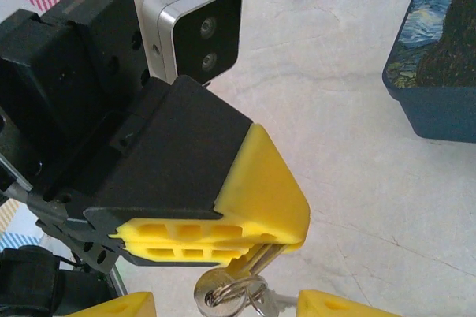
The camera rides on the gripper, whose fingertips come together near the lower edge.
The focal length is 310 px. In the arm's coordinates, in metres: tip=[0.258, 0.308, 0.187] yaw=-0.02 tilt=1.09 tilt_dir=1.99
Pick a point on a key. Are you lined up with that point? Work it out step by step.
Key: pixel (228, 293)
Going straight down, the gripper lands at: (226, 307)
Offset right in the picture ~ 0.000 m
Offset up in the picture ~ 0.004 m
Picture right, in the arm's axes = (cos(yaw), sin(yaw)) = (cos(-0.02), sin(-0.02)) = (1.000, -0.020)
Picture up, in the arm's axes = (-sin(yaw), cos(yaw)) = (0.020, 1.000)
Move = offset right * picture right + offset up * picture up = 0.000 * (1.000, -0.020) + 0.004 * (0.020, 1.000) = (0.000, 0.004) m
Goal = tip + move = (0.258, 0.308) + (0.000, 0.004) = (0.258, 0.312) m
Distance to move = sqrt(0.000**2 + 0.004**2) = 0.004 m
Lined up (within 0.02 m)? 0.004 < 0.02, so yes
